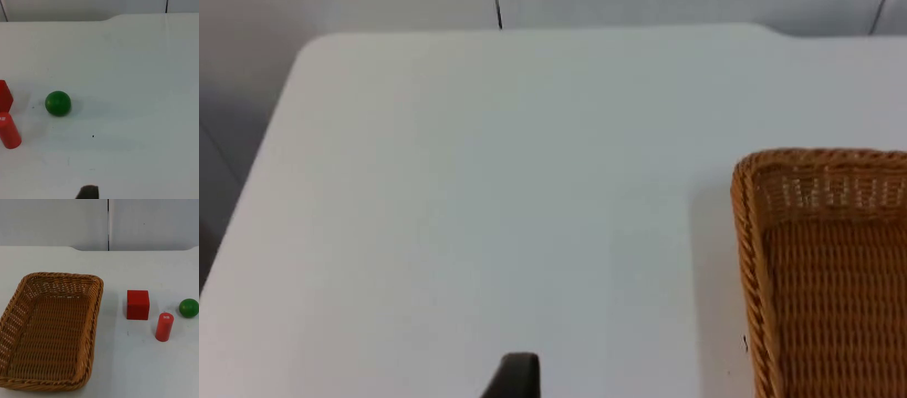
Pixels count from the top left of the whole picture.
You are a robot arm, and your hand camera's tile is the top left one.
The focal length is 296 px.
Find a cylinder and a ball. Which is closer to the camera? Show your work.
Cylinder: pixel (6, 130), depth ≈ 44.3 cm
Ball: pixel (58, 103), depth ≈ 49.7 cm
Depths: 44.3 < 49.7
Closer: cylinder
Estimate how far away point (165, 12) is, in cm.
72.8
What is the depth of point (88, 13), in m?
0.735
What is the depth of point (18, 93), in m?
0.564
